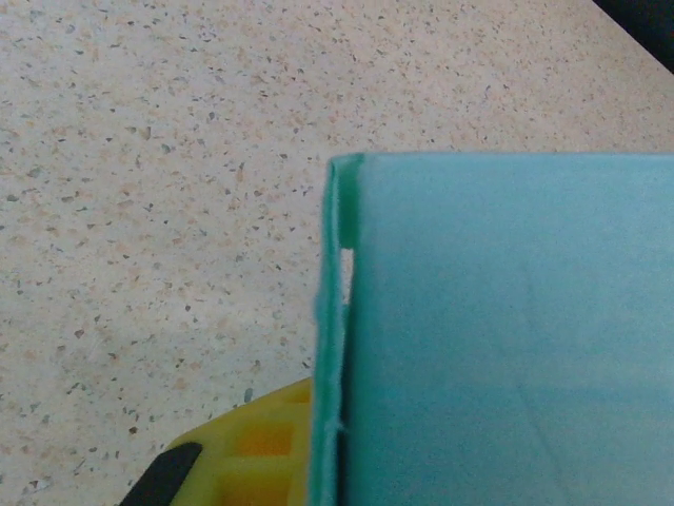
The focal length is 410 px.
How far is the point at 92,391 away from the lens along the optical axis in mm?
138

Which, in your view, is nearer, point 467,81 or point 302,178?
point 302,178

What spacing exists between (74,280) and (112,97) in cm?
7.5

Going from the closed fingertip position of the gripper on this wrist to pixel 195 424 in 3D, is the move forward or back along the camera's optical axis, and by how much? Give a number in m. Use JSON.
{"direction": "forward", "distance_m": 0.057}

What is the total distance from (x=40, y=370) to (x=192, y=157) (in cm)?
9.5

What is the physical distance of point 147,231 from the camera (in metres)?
0.158

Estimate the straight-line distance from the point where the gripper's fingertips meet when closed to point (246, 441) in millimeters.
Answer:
30

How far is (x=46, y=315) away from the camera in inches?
5.42

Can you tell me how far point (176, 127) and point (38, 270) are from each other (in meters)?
0.076

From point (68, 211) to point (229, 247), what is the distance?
0.059 meters

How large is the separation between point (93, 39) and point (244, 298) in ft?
0.403

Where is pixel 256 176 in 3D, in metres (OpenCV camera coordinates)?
(-0.036, -0.034, 0.184)

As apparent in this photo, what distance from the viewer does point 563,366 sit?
0.057 metres

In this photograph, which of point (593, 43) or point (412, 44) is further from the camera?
point (593, 43)

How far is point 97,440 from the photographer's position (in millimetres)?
136

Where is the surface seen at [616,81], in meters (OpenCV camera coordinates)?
(0.246, -0.150, 0.357)

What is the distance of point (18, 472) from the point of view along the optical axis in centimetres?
12.5

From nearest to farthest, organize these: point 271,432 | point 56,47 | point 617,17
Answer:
point 271,432 < point 56,47 < point 617,17

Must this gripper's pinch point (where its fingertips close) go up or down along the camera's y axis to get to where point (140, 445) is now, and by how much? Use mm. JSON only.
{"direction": "down", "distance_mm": 33}

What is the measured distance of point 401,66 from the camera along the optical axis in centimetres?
24.1

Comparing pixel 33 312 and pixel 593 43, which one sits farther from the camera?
pixel 593 43

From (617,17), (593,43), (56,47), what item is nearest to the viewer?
(56,47)

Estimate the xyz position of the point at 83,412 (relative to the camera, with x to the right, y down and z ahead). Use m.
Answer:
(-0.085, 0.054, 0.136)

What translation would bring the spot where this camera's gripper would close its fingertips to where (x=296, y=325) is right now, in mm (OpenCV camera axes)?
(-19, -3, 83)

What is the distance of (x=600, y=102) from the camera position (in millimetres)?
337

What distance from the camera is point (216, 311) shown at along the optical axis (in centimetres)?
16.3

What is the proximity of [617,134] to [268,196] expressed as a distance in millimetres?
314
